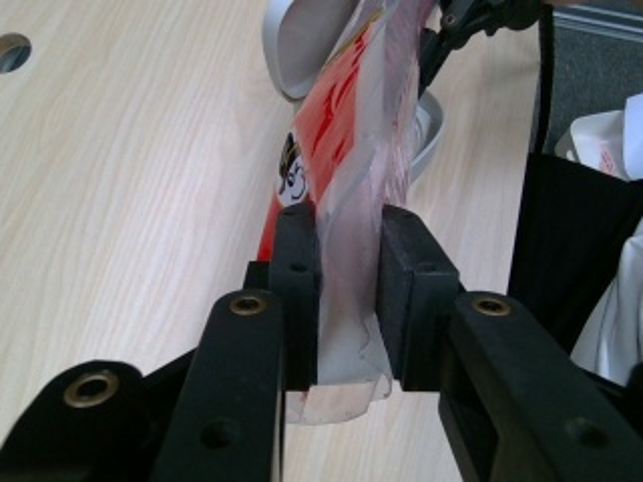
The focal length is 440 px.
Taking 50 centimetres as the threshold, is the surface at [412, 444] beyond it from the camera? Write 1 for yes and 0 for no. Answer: 0
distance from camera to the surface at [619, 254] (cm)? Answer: 41.4
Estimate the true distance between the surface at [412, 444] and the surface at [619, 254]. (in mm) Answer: 274
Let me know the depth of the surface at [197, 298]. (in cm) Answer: 35.2
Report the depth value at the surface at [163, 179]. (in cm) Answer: 38.5
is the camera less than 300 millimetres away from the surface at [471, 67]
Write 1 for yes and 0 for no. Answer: 0
